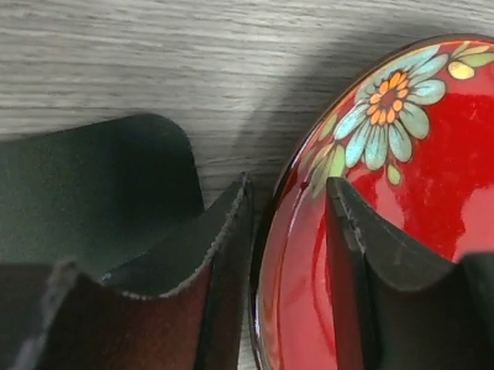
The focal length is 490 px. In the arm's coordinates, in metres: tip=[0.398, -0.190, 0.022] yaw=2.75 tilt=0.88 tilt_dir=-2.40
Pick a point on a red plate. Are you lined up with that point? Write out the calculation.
Red plate: pixel (456, 137)
Spot straight below the gripper: (291, 186)
Offset right in the picture ≈ 0.068 m
Offset up in the picture ≈ 0.011 m
Picture right, in the arm's axes = (cos(yaw), sin(yaw)) = (cos(2.75), sin(2.75)) = (-0.924, 0.382)
Picture up, in the arm's axes = (-sin(yaw), cos(yaw)) = (-0.382, -0.924)
Move = offset right × picture right + offset up × picture up = 0.068 × (-0.924, 0.382) + 0.011 × (-0.382, -0.924) = (-0.067, 0.016) m
New position = tip + move = (0.398, -0.190) + (-0.067, 0.016) = (0.331, -0.174) m
Length of the move = √((-0.067)² + 0.016²) = 0.069 m
Lined up (within 0.02 m)? 0.069 ≥ 0.02, so no
